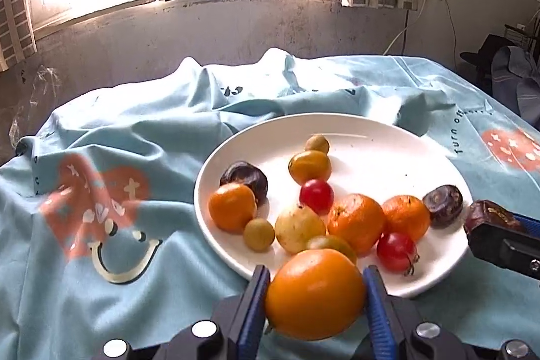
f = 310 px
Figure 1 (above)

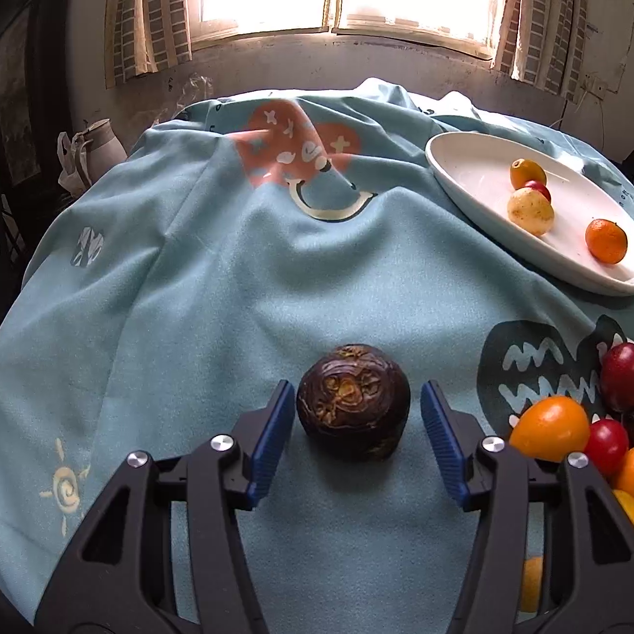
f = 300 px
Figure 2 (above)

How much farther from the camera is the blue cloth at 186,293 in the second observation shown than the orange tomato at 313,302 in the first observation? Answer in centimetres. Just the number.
3.9
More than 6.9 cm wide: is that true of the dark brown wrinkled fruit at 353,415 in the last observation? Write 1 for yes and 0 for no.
0
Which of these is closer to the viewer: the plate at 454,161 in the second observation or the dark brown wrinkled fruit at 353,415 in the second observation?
dark brown wrinkled fruit
